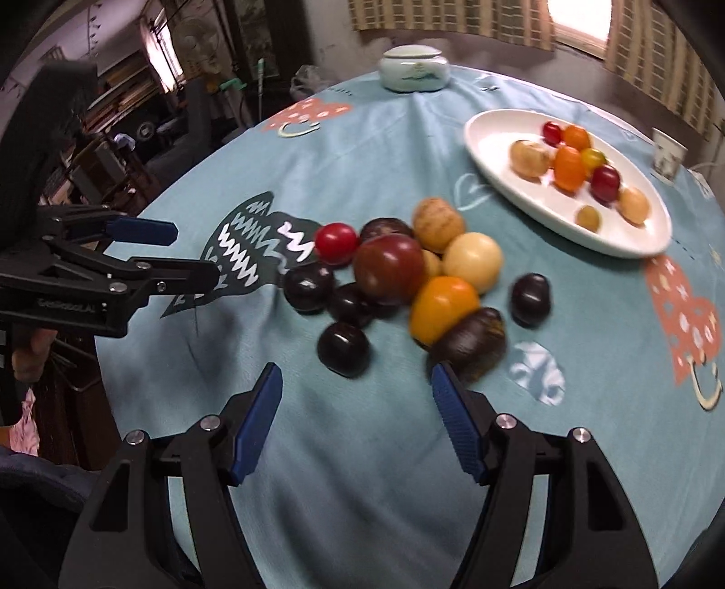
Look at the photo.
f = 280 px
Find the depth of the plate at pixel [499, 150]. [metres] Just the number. 0.251
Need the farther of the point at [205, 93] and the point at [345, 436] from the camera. point at [205, 93]
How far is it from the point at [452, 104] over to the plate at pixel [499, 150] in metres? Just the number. 0.175
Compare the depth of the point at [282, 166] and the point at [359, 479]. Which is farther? point at [282, 166]
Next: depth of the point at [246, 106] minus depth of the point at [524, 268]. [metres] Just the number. 1.272
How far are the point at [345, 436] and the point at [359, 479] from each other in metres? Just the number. 0.026
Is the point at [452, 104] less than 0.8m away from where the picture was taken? Yes
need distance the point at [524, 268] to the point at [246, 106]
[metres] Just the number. 1.994
